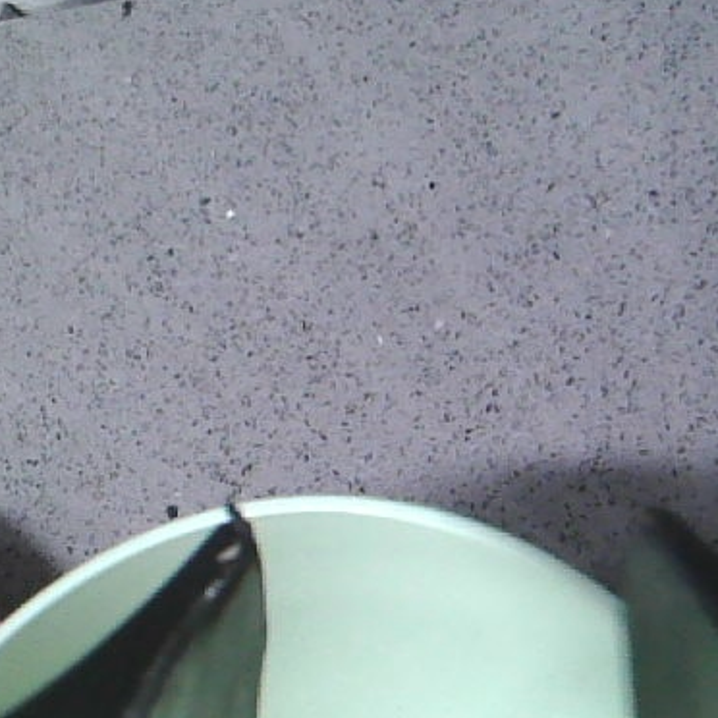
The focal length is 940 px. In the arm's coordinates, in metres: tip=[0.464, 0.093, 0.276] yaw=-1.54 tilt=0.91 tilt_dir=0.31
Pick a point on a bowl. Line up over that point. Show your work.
Bowl: pixel (425, 659)
Going straight down, the gripper lands at: (578, 675)
Error right in the picture ≈ -0.042 m
Error up in the picture ≈ 0.010 m
Picture right, in the arm's axes = (cos(yaw), sin(yaw)) = (cos(-1.54), sin(-1.54)) = (0.031, -1.000)
Picture up, in the arm's axes = (-sin(yaw), cos(yaw)) = (1.000, 0.031)
Move = error right * picture right + error up * picture up = -0.042 * (0.031, -1.000) + 0.010 * (1.000, 0.031) = (0.009, 0.042) m
Target = tip + move = (0.464, 0.093) + (0.009, 0.042) = (0.473, 0.135) m
Length of the move = sqrt(0.009^2 + 0.042^2) = 0.043 m
Lined up before the move (within 0.02 m)? 0.043 >= 0.02, so no
